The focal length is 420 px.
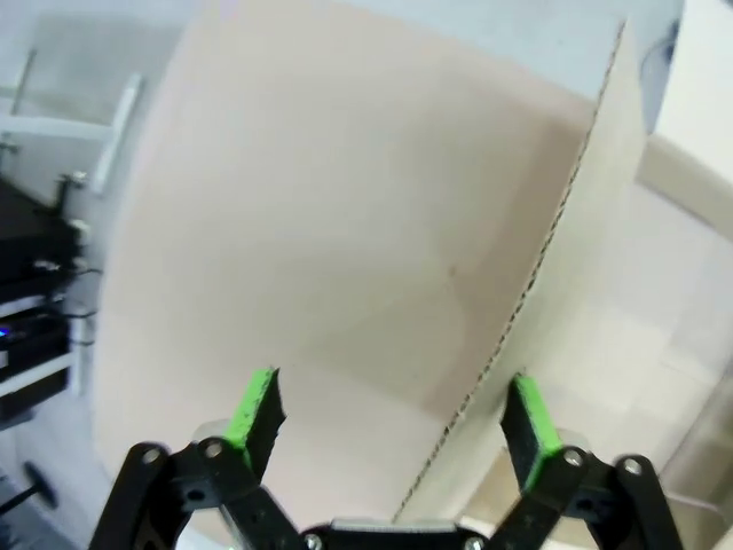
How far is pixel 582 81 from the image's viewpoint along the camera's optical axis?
0.875 ft

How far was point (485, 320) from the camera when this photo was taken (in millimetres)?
314

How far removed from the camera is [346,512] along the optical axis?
1.220 feet

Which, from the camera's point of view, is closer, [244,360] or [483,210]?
[483,210]

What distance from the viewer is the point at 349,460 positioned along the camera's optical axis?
1.181 ft

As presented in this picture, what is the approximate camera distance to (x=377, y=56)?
0.973ft

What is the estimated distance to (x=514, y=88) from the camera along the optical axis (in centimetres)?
27.9

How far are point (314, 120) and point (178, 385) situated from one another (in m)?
0.288

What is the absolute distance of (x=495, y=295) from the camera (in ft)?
1.016

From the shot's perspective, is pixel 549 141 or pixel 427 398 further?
pixel 427 398

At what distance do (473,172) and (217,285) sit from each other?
9.40 inches

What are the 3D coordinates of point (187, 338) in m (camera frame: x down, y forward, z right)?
(0.055, 0.373, -0.173)

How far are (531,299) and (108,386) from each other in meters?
0.471

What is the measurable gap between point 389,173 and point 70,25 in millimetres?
1656

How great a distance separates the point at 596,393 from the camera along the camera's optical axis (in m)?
0.303

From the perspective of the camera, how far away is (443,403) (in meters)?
0.333

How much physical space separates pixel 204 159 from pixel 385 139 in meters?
0.163

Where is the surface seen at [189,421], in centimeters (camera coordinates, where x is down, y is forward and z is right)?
(14.6, 39.0, -18.5)

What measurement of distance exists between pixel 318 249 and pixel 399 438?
0.582 feet

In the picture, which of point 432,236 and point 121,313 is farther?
point 121,313

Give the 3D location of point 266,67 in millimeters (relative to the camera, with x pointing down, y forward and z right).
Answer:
(-183, 315, -86)
